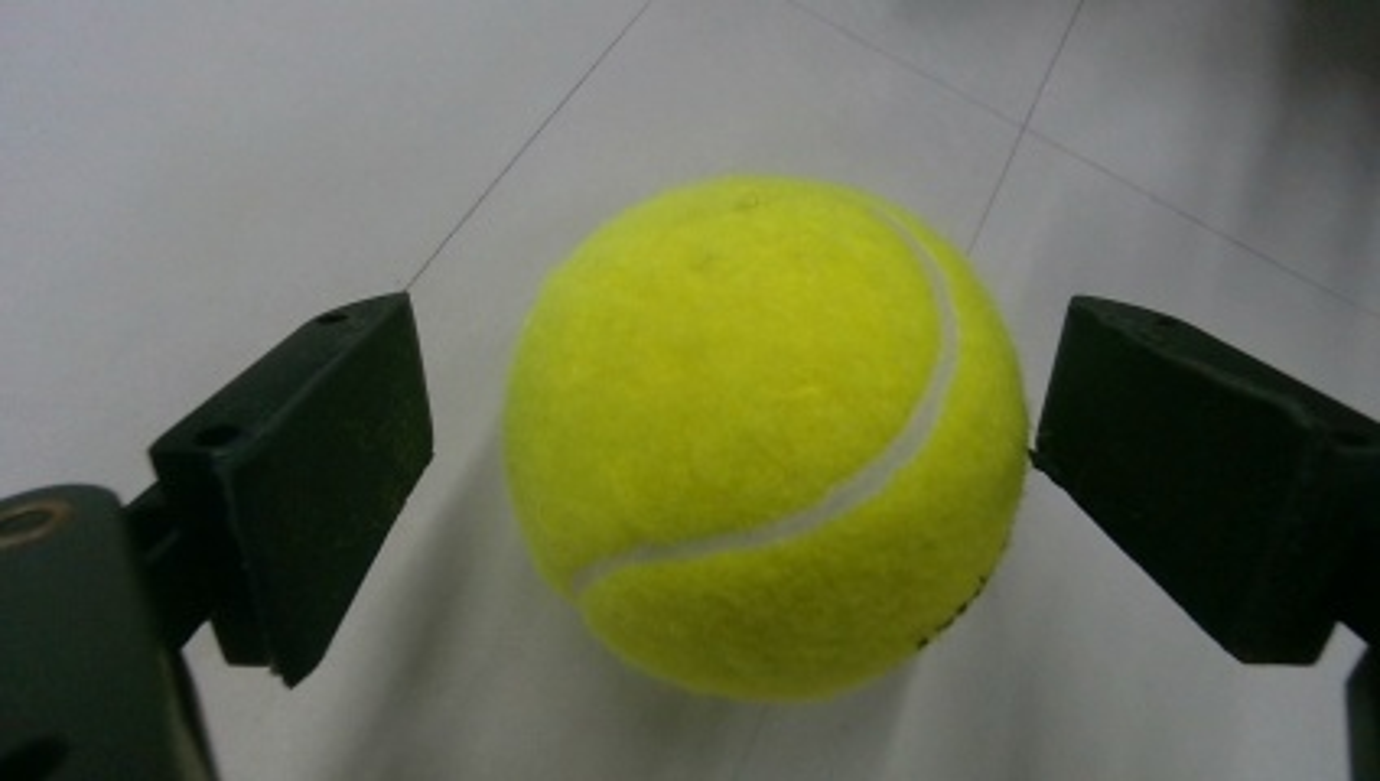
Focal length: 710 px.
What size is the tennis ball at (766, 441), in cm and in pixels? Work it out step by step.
Real size ≈ 5.8 cm
Edge pixels: (766, 177), (766, 698)
Size in the image = 698 - 177 = 521 px
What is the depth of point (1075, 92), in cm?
17.8
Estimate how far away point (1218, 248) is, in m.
0.17
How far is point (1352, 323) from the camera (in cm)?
16.3
